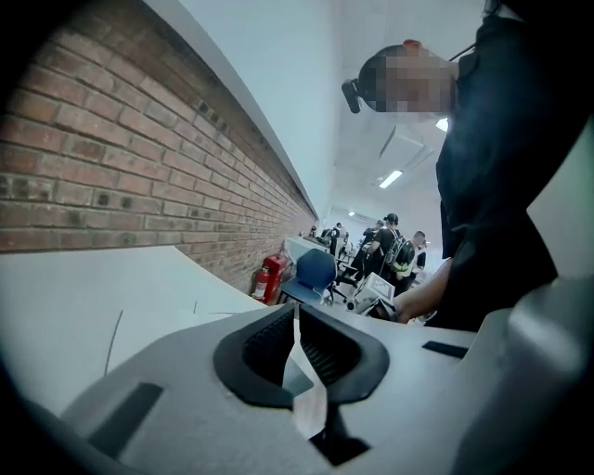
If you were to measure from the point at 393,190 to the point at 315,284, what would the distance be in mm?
4453

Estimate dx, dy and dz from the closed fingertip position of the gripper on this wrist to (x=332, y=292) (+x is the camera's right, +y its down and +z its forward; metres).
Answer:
(0.624, 0.932, 2.208)

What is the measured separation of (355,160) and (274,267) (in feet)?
10.993

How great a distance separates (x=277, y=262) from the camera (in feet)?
5.070

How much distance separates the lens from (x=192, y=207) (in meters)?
0.510

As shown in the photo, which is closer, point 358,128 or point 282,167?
point 282,167

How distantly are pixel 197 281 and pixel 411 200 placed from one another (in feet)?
17.971

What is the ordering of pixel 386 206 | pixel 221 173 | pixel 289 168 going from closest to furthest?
1. pixel 221 173
2. pixel 289 168
3. pixel 386 206

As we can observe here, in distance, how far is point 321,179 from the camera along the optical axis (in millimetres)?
2364

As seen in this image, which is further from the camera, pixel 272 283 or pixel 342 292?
pixel 342 292

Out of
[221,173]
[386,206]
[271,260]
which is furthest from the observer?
[386,206]

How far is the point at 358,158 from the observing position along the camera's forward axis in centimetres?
304.0

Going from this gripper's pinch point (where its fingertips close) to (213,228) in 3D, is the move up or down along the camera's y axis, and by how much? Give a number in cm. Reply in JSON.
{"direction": "up", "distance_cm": 9.6}

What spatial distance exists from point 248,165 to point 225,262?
632 millimetres

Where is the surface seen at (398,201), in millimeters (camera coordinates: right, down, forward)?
(3332, -1146, 3924)

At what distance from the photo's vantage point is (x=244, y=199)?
84.4 centimetres

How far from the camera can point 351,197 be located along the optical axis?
447.0 centimetres

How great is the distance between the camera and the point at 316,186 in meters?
2.229

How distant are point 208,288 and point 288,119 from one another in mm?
920

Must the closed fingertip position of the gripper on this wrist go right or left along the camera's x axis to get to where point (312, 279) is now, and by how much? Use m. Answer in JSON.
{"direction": "right", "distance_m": 0.154}

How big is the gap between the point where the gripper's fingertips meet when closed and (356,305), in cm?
21.3

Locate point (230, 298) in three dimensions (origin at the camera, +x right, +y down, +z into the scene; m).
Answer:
(-0.179, 0.167, 0.342)

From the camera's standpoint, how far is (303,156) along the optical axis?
1132mm

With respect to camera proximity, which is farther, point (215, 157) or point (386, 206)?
point (386, 206)

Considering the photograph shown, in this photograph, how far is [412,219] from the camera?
378.8 cm

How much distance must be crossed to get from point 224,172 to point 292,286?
114.2cm

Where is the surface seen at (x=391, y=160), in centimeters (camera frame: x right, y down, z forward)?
(183.7, -147.8, 222.6)
